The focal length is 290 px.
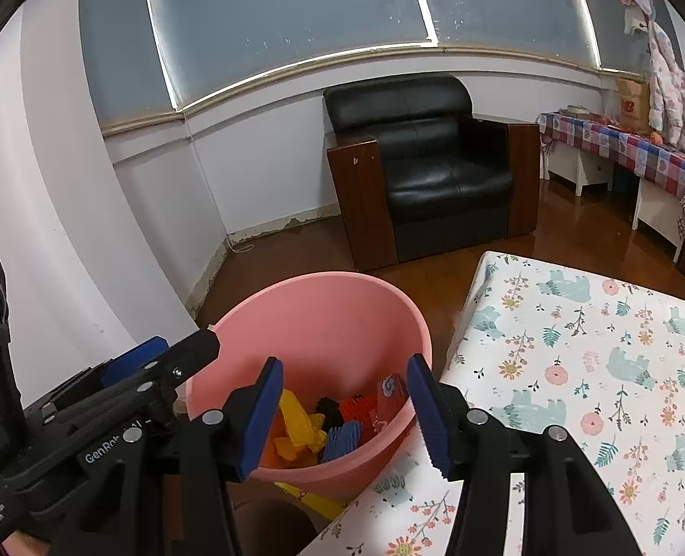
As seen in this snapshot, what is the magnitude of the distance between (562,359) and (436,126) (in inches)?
56.26

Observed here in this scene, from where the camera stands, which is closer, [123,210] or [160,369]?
[160,369]

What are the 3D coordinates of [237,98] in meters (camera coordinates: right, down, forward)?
(-0.601, -1.036, 1.347)

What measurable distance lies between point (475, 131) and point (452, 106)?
11.26 inches

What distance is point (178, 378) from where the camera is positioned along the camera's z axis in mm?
117

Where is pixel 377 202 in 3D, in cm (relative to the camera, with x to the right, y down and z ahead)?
(13.0, -28.3, 104.4)

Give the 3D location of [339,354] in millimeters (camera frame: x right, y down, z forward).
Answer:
(-4, 102, 373)

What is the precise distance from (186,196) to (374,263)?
1104mm

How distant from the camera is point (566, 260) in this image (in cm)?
98.4

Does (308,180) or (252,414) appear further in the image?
(308,180)

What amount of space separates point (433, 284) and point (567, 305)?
855 millimetres

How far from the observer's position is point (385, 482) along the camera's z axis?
15.5cm

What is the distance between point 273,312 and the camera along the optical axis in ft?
1.077

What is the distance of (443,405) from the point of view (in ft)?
0.267

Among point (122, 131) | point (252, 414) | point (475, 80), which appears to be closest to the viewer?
point (252, 414)

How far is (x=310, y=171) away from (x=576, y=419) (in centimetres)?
176.6

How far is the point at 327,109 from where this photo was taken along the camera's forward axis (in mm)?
1352

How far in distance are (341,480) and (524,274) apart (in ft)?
0.922

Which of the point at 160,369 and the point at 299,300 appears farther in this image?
the point at 299,300

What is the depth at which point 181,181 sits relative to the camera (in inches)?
53.43

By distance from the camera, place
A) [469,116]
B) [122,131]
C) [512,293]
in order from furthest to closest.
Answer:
1. [469,116]
2. [122,131]
3. [512,293]

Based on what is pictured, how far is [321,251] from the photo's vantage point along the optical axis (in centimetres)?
150.1

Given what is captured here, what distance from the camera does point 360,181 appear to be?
0.996 meters
